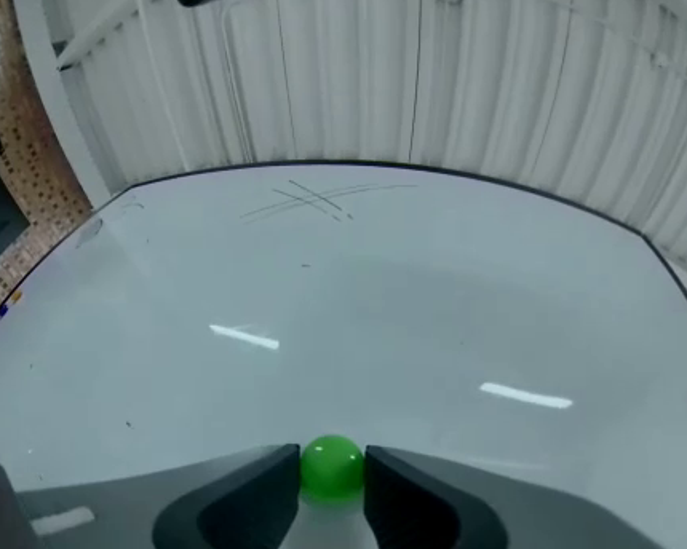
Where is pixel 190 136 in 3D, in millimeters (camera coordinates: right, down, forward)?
(-1200, -1173, 1688)

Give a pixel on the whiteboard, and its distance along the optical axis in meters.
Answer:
[460,300], 0.167 meters

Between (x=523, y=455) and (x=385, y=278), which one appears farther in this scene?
(x=385, y=278)

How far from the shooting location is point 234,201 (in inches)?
13.10

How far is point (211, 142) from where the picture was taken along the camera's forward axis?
1700 millimetres

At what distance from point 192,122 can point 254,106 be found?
58.1 cm

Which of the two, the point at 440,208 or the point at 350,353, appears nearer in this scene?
the point at 350,353

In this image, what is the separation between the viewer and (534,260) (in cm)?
20.5

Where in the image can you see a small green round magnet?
[334, 468]

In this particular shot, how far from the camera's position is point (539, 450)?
8.4 centimetres

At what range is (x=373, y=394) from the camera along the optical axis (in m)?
0.116

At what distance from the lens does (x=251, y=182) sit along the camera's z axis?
0.389 meters

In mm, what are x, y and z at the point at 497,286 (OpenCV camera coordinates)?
(124, 6, 178)

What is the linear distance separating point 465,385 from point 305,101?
1.787m

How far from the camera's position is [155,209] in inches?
14.35

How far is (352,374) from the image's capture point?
12.6 centimetres

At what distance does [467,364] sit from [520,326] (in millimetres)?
58

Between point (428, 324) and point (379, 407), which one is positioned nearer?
point (379, 407)

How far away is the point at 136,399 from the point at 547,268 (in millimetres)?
351
